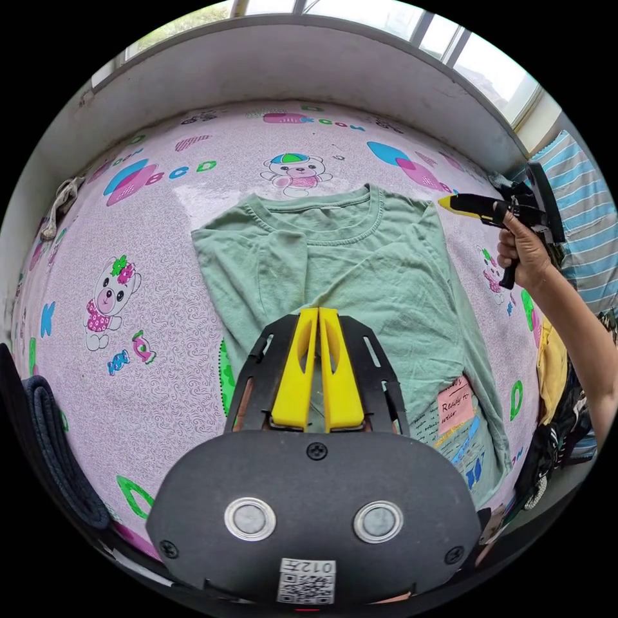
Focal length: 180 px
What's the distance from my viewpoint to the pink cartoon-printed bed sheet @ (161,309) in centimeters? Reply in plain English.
About 16.8cm.
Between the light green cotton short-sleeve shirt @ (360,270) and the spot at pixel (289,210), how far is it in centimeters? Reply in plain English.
That's roughly 12.6cm.
